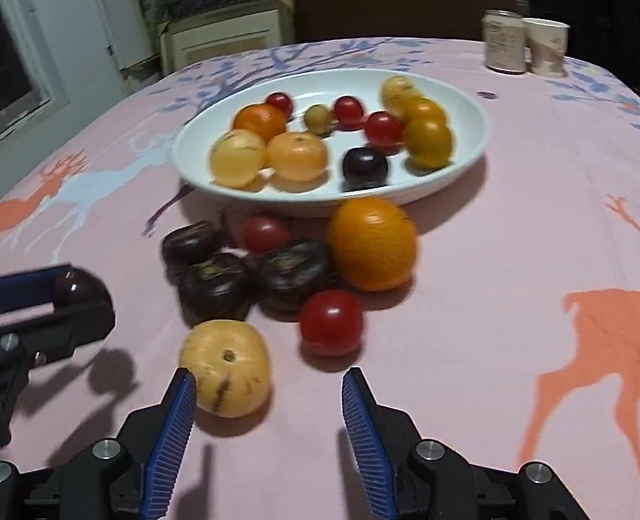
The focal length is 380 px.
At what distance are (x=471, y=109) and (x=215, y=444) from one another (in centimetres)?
30.5

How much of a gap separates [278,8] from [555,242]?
4.647 feet

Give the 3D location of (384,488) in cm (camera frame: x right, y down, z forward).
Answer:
(1.5, 4.8, 7.0)

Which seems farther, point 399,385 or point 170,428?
point 399,385

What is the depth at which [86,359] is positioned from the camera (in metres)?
0.182

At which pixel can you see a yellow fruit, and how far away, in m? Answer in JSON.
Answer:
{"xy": [228, 366], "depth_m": 0.135}

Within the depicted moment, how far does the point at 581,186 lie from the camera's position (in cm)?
24.2

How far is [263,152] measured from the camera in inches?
10.03

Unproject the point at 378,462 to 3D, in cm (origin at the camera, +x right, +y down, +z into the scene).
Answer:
(1.5, 4.6, 7.8)

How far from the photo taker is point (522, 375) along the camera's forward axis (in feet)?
0.487

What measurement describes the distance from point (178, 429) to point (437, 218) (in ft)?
0.646

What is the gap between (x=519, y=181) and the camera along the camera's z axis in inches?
9.99

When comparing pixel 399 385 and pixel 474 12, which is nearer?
pixel 399 385

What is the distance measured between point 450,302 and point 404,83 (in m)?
0.214

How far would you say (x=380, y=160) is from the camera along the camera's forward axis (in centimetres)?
23.7

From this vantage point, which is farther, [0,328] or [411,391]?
[411,391]

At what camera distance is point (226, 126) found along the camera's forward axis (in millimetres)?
345

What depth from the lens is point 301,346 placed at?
0.177 m
